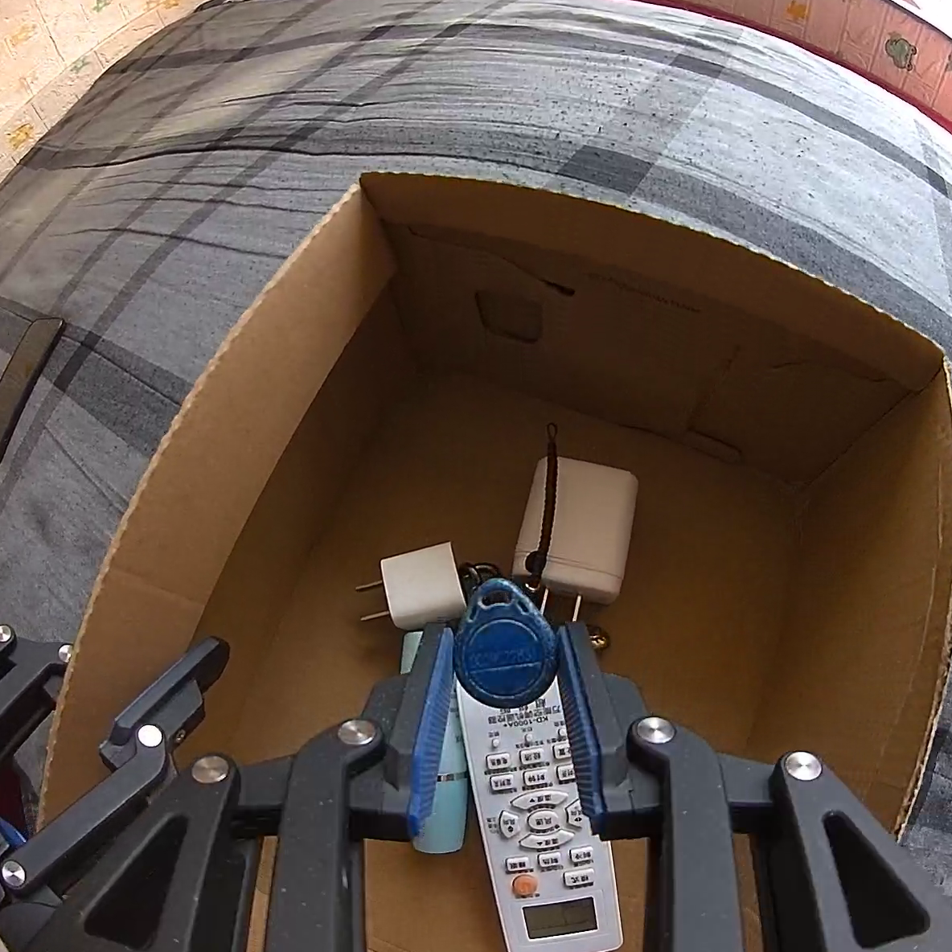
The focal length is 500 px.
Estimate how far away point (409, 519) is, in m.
0.218
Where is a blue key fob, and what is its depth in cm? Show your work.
Pixel: (503, 654)
Endpoints: (486, 703), (528, 598)
Size in pixels = √((528 - 486)² + (703 - 598)²) = 113 px
Actual size ≈ 2.8 cm
Distance = focal length × actual size / size in pixels = 500 × 2.8 / 113 = 12.4 cm
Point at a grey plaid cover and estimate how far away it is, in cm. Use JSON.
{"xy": [150, 215], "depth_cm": 32.7}
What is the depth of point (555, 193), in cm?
13.1
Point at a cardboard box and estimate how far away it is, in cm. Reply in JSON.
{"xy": [374, 412], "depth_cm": 22.5}
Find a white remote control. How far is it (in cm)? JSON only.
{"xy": [552, 872], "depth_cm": 15.0}
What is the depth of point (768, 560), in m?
0.202
